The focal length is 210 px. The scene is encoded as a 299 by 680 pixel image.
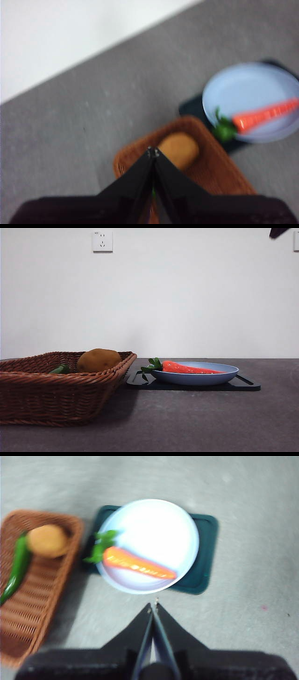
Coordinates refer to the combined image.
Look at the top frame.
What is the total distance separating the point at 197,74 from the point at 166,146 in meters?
0.26

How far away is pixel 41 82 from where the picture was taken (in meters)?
0.72

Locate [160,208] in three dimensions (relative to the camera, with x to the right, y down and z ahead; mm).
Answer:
(4, 46, 102)

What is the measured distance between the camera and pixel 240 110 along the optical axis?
47.9 cm

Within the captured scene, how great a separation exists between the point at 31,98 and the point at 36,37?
0.20 metres

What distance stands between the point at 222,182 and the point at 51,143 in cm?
44.4

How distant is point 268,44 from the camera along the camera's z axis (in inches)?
22.45

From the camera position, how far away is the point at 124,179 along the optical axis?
0.09m

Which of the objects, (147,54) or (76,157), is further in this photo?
(147,54)

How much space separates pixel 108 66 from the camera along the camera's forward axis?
2.274 ft

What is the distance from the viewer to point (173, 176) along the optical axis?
3.69 inches

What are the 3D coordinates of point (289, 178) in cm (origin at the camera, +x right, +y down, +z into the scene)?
(24.7, 12.0, 38.6)

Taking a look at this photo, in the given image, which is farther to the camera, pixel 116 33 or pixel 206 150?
pixel 116 33

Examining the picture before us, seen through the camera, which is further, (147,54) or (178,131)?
(147,54)

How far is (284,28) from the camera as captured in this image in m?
0.59

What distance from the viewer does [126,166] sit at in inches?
16.97

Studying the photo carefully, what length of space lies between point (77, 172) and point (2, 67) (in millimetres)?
404

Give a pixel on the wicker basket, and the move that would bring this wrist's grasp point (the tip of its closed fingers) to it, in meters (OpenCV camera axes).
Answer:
(206, 173), offset (0.103, 0.090, 0.292)
